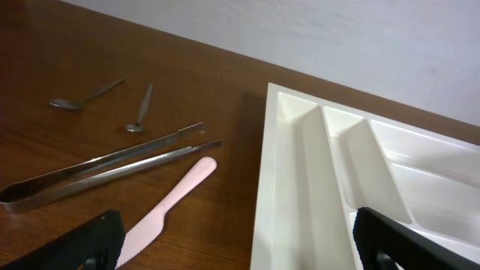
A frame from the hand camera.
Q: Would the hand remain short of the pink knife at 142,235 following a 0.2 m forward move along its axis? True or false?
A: False.
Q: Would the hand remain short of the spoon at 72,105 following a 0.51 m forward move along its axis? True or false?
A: False.
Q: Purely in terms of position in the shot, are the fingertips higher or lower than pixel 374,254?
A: In the shot, the fingertips appear higher than pixel 374,254.
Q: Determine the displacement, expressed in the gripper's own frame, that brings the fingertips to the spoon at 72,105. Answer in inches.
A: Measured from the fingertips in the tool frame, the spoon at 72,105 lies 8.9 in left, 1.3 in down and 9.4 in forward.
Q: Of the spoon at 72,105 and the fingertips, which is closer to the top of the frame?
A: The spoon at 72,105 is closer to the top edge than the fingertips.
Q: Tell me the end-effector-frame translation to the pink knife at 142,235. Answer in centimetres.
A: The gripper should go 8.9 cm left, 10.7 cm down and 8.8 cm forward.
